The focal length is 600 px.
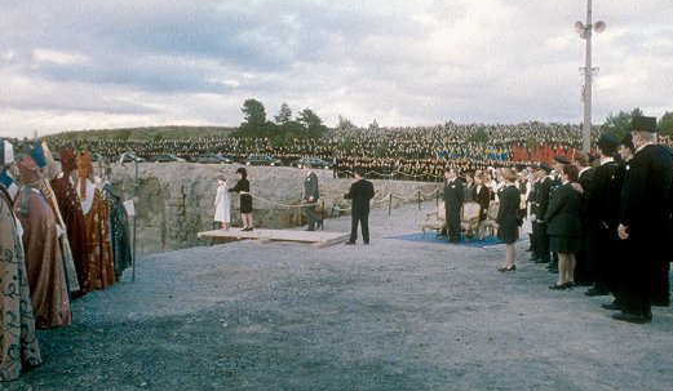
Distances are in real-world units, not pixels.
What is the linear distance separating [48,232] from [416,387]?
4231 millimetres

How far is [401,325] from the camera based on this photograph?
252 inches

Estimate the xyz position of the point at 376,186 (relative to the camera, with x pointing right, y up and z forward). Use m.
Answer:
(1.97, 0.44, 29.44)

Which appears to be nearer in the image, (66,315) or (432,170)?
(66,315)

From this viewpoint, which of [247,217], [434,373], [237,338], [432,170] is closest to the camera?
[434,373]

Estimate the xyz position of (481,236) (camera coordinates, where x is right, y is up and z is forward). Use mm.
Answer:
(3607, -1030, 14846)

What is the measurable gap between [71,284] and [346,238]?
816 centimetres

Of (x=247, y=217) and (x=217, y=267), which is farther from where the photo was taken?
(x=247, y=217)

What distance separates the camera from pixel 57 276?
641 centimetres

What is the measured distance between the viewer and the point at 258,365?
16.7ft

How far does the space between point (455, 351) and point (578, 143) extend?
34921 millimetres

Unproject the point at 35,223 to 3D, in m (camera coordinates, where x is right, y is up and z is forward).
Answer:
(-3.16, -0.30, 6.42)

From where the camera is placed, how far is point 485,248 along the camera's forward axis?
13.3 m

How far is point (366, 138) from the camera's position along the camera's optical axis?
158ft

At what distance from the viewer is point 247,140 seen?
51846 millimetres

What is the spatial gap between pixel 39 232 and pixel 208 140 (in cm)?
5156

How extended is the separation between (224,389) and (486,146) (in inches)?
1331

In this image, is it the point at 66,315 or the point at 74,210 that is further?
the point at 74,210

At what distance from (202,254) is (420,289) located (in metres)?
5.39

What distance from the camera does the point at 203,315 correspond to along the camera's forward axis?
694 centimetres

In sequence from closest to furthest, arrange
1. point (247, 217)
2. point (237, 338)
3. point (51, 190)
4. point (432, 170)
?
1. point (237, 338)
2. point (51, 190)
3. point (247, 217)
4. point (432, 170)

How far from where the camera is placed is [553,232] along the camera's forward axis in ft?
26.5

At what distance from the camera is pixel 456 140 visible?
4553 centimetres
